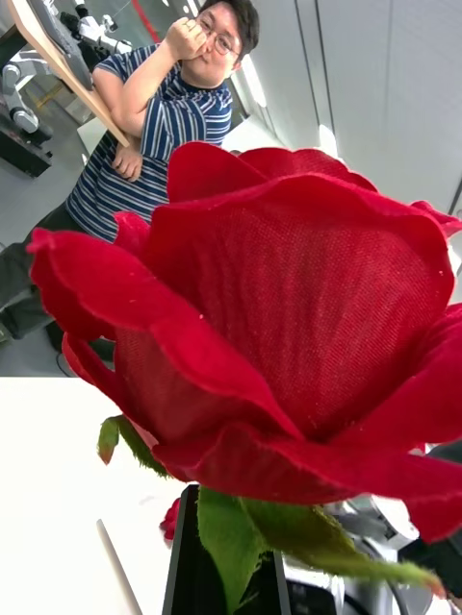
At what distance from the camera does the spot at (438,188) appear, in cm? 335.5 centimetres
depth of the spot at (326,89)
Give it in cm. 395.2 centimetres
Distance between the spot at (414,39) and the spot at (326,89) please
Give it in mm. 1362 millimetres
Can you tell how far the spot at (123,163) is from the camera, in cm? 122.8 centimetres
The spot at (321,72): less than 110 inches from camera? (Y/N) N
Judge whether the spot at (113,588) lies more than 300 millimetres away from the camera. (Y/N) Y
